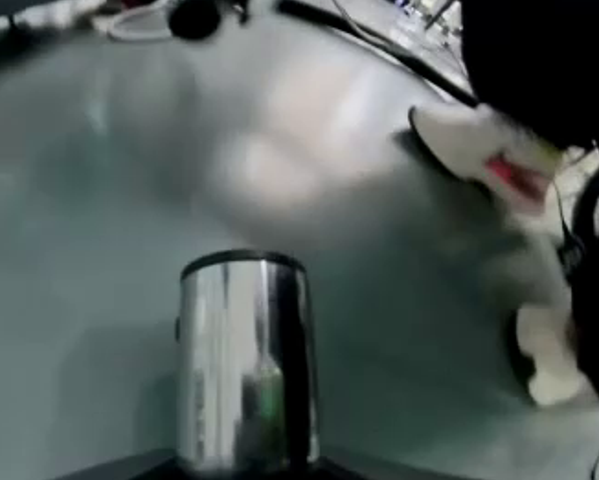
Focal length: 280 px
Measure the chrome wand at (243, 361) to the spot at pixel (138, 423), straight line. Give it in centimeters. 5.7 centimetres
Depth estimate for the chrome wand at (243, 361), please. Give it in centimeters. 7.3 centimetres
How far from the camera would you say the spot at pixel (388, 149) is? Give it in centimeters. 29.7 centimetres
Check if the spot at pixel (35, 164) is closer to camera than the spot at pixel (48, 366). No
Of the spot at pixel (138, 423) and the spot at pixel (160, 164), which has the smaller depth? The spot at pixel (138, 423)
